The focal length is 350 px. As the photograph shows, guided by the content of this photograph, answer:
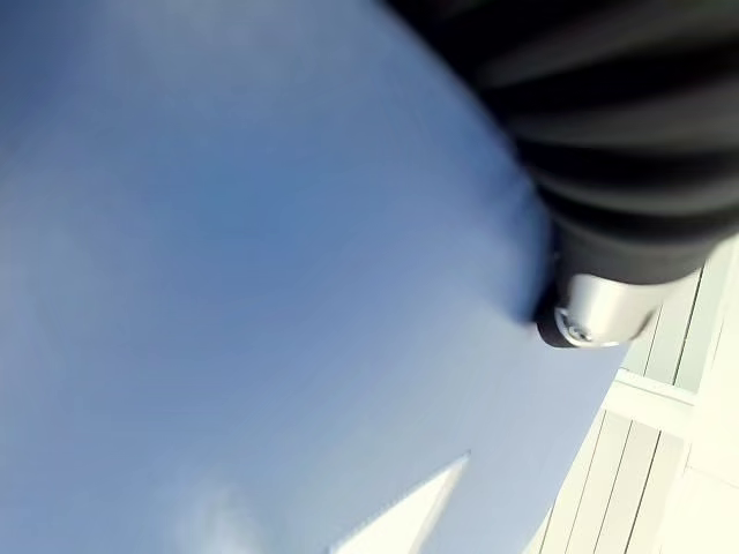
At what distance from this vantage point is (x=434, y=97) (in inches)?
2.47

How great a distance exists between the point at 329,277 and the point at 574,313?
0.07 metres

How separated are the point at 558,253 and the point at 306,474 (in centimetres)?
11.3

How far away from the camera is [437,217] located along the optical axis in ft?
0.24

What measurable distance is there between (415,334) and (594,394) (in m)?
0.11

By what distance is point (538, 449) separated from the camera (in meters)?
0.14

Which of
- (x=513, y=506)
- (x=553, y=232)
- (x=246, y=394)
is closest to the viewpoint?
(x=246, y=394)

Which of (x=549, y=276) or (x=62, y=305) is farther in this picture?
(x=549, y=276)

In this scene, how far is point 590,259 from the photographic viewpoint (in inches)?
2.97

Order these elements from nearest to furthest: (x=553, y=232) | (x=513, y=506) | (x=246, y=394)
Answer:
(x=246, y=394), (x=553, y=232), (x=513, y=506)

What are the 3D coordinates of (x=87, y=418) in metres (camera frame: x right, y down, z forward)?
(-0.042, 0.019, 0.050)

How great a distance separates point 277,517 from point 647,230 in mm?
107

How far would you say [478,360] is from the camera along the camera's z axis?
9.6 centimetres

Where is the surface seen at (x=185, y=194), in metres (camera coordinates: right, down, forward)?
(-0.027, -0.013, 0.049)

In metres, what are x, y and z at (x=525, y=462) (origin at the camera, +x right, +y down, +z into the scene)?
(0.059, 0.070, 0.141)

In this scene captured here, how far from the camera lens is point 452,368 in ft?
0.30

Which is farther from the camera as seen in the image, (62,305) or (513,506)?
(513,506)

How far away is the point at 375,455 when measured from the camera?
0.08 m

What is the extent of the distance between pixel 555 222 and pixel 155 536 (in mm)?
95

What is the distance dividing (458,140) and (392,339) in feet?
0.14

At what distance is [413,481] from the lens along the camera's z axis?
96mm

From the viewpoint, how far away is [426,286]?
78 millimetres

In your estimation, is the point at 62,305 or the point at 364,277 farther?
the point at 364,277
